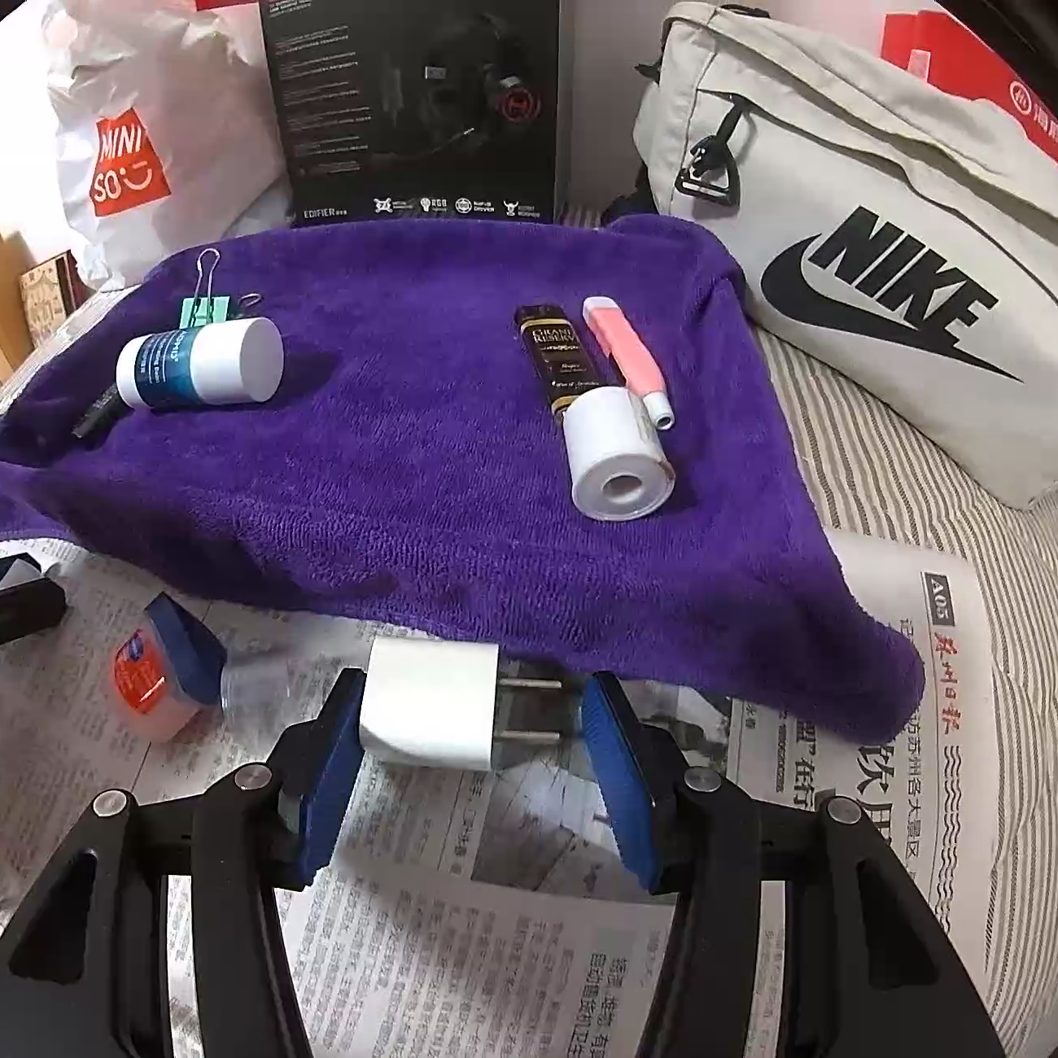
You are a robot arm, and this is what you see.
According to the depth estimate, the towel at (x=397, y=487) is 16.2 cm from the camera.
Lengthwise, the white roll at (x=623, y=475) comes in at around 4.1 cm.
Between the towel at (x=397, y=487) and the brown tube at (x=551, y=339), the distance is 9.2 cm.
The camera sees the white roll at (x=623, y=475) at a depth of 13.7 cm.
